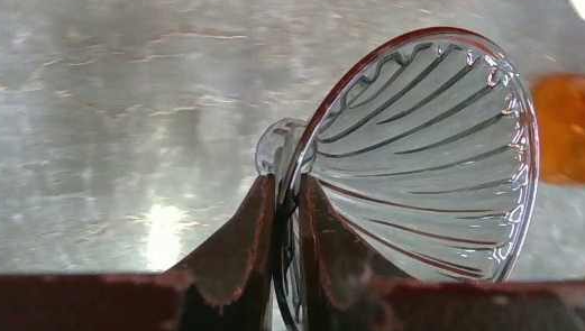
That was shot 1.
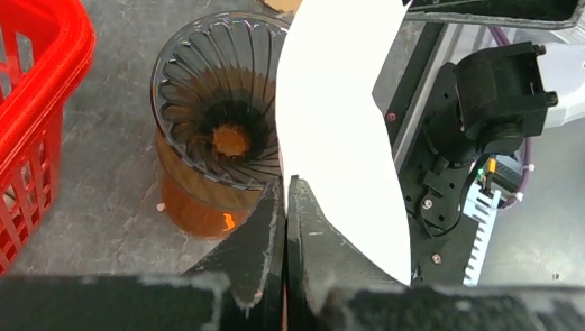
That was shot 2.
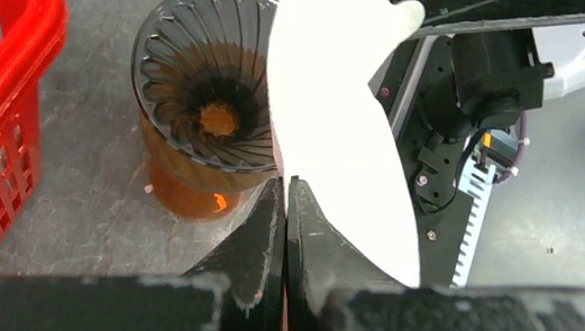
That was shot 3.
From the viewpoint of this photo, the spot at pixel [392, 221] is 16.4cm away.
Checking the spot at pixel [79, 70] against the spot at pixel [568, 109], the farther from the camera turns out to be the spot at pixel [568, 109].
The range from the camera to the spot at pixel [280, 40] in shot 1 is 25.2cm.
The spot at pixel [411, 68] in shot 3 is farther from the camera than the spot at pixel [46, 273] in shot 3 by 16.1cm.
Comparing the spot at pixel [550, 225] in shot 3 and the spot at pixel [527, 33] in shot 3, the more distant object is the spot at pixel [550, 225] in shot 3.
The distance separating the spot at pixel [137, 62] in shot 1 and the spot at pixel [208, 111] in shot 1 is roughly 4.1cm.
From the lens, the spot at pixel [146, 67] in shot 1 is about 22.0cm away.
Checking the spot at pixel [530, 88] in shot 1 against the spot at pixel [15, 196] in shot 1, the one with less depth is the spot at pixel [15, 196] in shot 1.
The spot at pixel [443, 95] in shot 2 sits 55.1cm from the camera.
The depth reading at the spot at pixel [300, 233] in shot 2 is 9.8cm.
